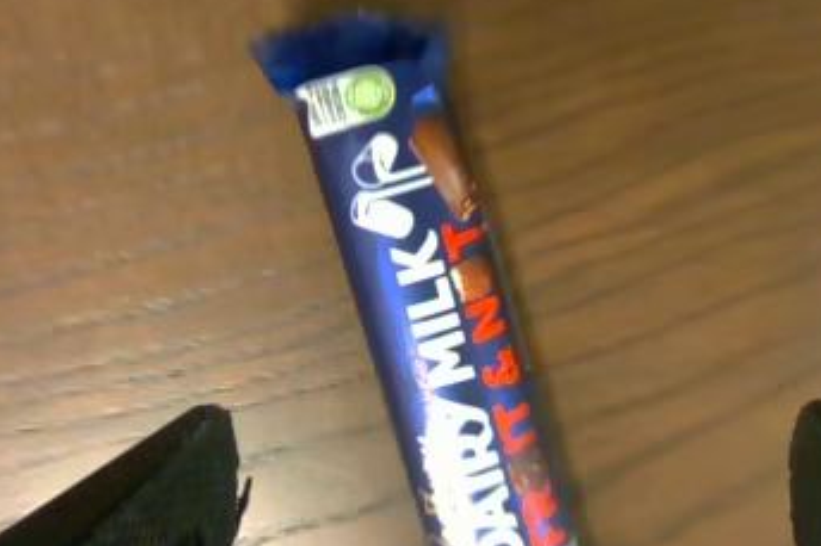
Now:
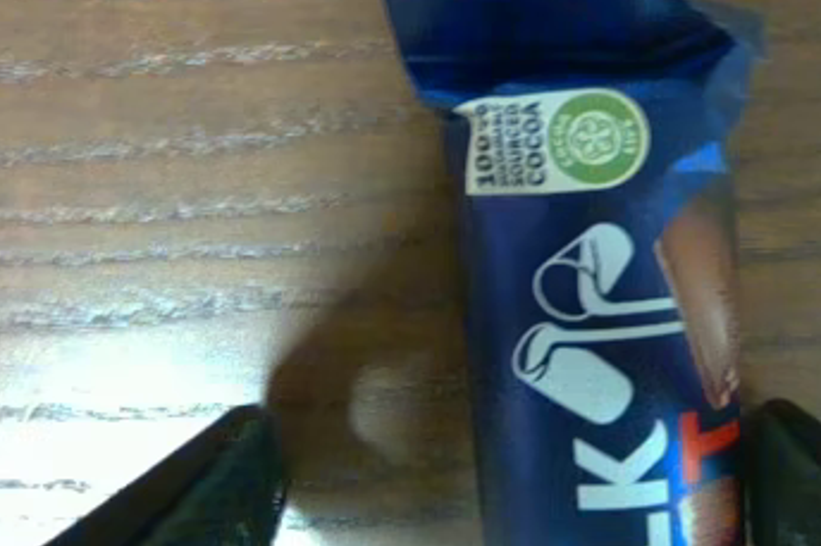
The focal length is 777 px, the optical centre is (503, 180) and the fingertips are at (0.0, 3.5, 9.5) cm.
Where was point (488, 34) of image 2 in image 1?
[306, 56]
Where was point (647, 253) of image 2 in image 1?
[405, 145]
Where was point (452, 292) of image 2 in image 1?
[323, 203]
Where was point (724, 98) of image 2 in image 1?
[431, 64]
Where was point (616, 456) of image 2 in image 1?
[412, 253]
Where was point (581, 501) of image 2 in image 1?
[399, 281]
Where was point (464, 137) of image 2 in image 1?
[305, 109]
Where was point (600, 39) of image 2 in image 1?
[363, 48]
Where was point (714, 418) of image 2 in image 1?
[462, 225]
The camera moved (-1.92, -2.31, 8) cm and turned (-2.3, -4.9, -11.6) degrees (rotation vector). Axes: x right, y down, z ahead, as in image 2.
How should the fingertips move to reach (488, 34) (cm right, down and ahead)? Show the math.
Same point in image 1: (306, 56)
Lens distortion: small
With the camera's turn undone = (306, 56) rotated by (2.3, 4.9, 11.6) degrees = (405, -4)
Disparity in x = 405 - 488 = -83 px
Pixels from centre = 405 - 503 = -98 px
Depth = (focal length * move right - pixels from centre * move ahead) / disparity = (777 * (-1.92) - (-98) * 8) / (-83) = (-1491.84 - (-784)) / (-83) = -707.84 / (-83) = 8.5 cm
Right of the camera = (x - centre x) * depth / focal length = (488 - 503) * 8.5 / 777 = -0.2 cm
Down from the camera = (y - centre y) * depth / focal length = (34 - 180) * 8.5 / 777 = -1.6 cm
From the fingertips = (right, down, depth) - fingertips = (-0.2, -1.6, 8.5) - (0.0, 3.5, 9.5) = (-0.2, -5.1, -1.0) cm
Is that point where the fingertips would close? no
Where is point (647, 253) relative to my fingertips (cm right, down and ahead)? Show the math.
Same point in image 1: (405, 145)
Lens distortion: small
With the camera's turn undone = (405, 145) rotated by (2.3, 4.9, 11.6) degrees = (483, 102)
Disparity in x = 483 - 647 = -164 px
Pixels from centre = 483 - 503 = -20 px
Depth = (focal length * move right - pixels from centre * move ahead) / disparity = (777 * (-1.92) - (-20) * 8) / (-164) = (-1491.84 - (-160)) / (-164) = -1331.84 / (-164) = 8.1 cm
Right of the camera = (x - centre x) * depth / focal length = (647 - 503) * 8.1 / 777 = 1.5 cm
Down from the camera = (y - centre y) * depth / focal length = (253 - 180) * 8.1 / 777 = 0.8 cm
From the fingertips = (right, down, depth) - fingertips = (1.5, 0.8, 8.1) - (0.0, 3.5, 9.5) = (1.5, -2.7, -1.4) cm
Is that point where the fingertips would close? no
